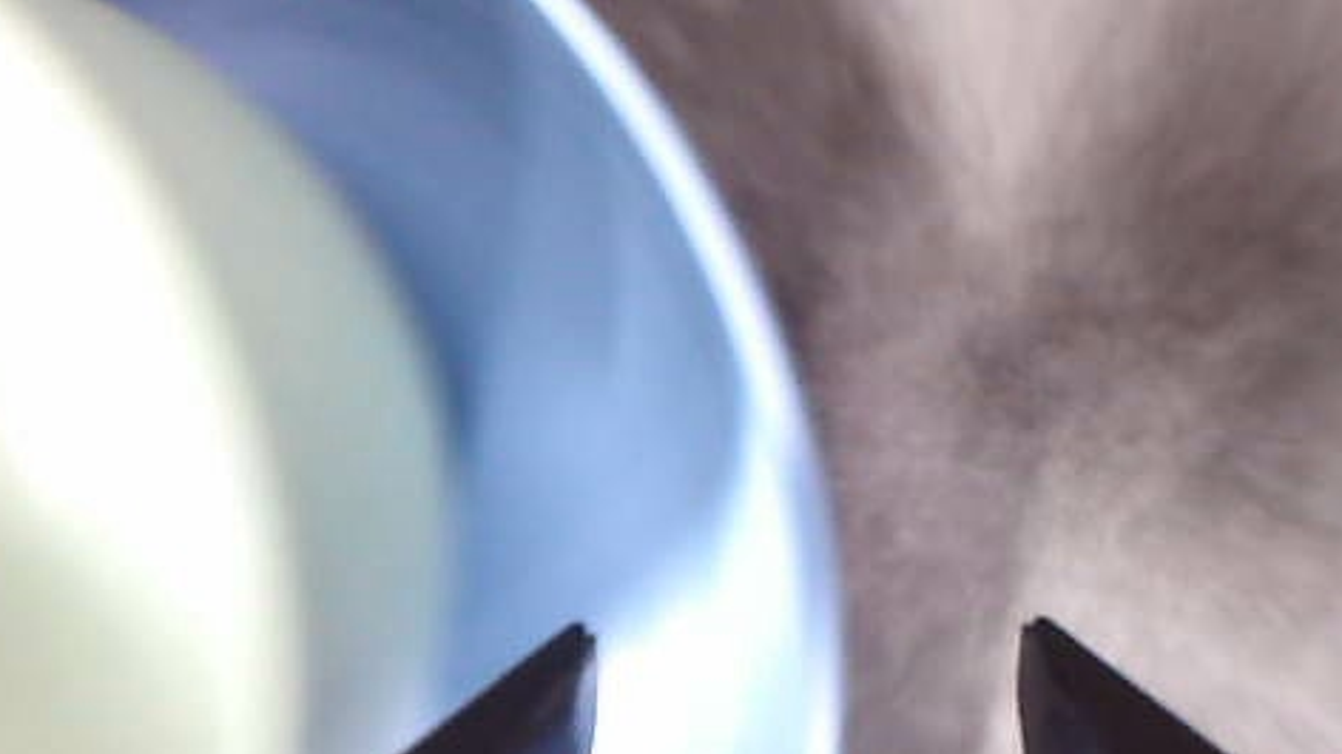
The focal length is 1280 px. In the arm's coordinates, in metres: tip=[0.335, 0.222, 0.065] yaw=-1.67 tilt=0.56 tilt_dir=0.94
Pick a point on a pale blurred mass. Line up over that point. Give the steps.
Pale blurred mass: at (98, 533)
Going straight down, the gripper lands at: (934, 589)
Offset right in the image ≈ -0.078 m
Offset up in the image ≈ 0.006 m
Image right, in the arm's axes = (cos(yaw), sin(yaw)) = (cos(-1.67), sin(-1.67)) = (-0.099, -0.995)
Image up, in the arm's axes = (-sin(yaw), cos(yaw)) = (0.995, -0.099)
Move = offset right × image right + offset up × image up = -0.078 × (-0.099, -0.995) + 0.006 × (0.995, -0.099) = (0.014, 0.077) m
Target = tip + move = (0.335, 0.222) + (0.014, 0.077) = (0.349, 0.299) m
Length of the move = √(0.014² + 0.077²) = 0.078 m
Lined up to begin with (within 0.02 m)? 0.078 ≥ 0.02, so no
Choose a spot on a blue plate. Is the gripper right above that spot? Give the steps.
Blue plate: at (638, 391)
Going straight down, the gripper lands at: (934, 589)
Offset right in the image ≈ -0.031 m
Offset up in the image ≈ 0.022 m
Image right, in the arm's axes = (cos(yaw), sin(yaw)) = (cos(-1.67), sin(-1.67)) = (-0.099, -0.995)
Image up, in the arm's axes = (-sin(yaw), cos(yaw)) = (0.995, -0.099)
Move = offset right × image right + offset up × image up = -0.031 × (-0.099, -0.995) + 0.022 × (0.995, -0.099) = (0.025, 0.029) m
Target = tip + move = (0.335, 0.222) + (0.025, 0.029) = (0.360, 0.251) m
Length of the move = √(0.025² + 0.029²) = 0.038 m
Lined up (within 0.02 m)? 0.038 ≥ 0.02, so no
